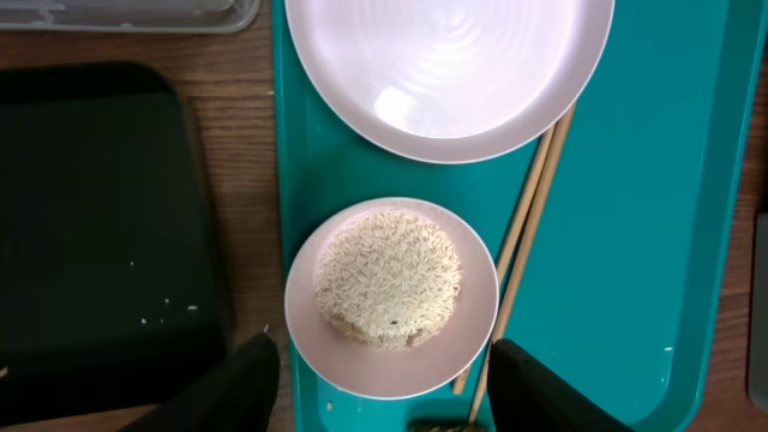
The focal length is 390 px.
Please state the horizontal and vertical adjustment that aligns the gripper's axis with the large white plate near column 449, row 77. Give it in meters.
Shift 0.040 m to the right and 0.044 m up.
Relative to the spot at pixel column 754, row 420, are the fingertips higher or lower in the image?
In the image, the fingertips appear higher than the spot at pixel column 754, row 420.
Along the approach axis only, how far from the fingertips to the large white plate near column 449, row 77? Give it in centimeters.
18.1 cm along the approach axis.
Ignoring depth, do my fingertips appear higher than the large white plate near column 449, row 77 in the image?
No.
